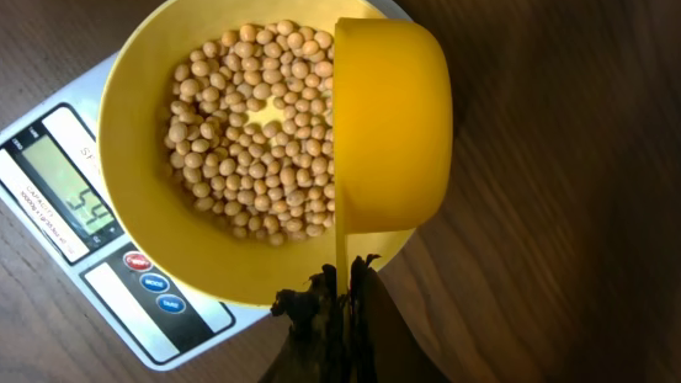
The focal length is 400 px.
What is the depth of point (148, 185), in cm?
15.6
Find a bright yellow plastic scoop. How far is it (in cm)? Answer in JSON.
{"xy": [393, 99], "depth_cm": 9.4}
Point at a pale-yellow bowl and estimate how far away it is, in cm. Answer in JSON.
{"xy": [234, 270], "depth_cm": 16.3}
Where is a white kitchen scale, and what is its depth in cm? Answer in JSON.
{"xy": [37, 165], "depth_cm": 19.5}
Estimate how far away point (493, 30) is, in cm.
22.6
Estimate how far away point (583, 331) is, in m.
0.267
